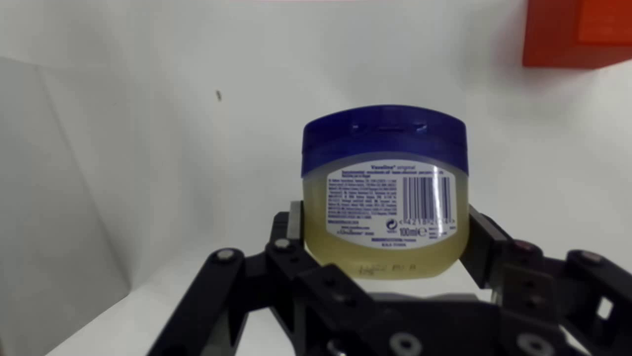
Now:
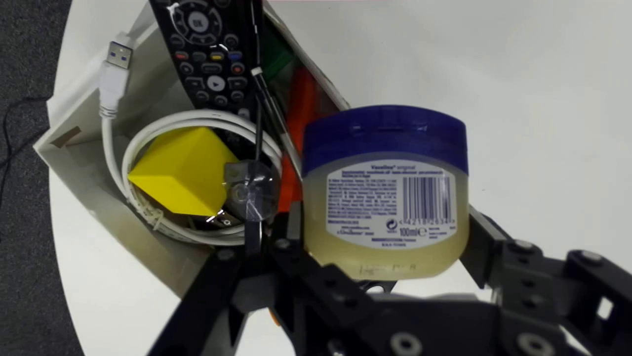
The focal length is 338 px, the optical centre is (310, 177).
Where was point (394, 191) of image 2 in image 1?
moved
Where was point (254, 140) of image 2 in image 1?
out of view
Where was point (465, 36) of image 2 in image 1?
[252, 189]
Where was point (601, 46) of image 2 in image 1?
hidden
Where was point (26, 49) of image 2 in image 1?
out of view
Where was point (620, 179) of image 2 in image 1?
out of view
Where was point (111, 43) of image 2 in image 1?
out of view
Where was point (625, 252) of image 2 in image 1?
out of view
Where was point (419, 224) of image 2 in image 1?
moved
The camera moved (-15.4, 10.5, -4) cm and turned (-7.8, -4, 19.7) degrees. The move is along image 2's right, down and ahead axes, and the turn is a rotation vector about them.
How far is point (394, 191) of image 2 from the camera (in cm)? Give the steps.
Match in image 1: it moved, so can't triangulate
Depth by eye ≈ 13.3 cm
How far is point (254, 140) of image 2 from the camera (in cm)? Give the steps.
Match in image 1: out of view, so can't triangulate
Depth by eye ≈ 24.1 cm
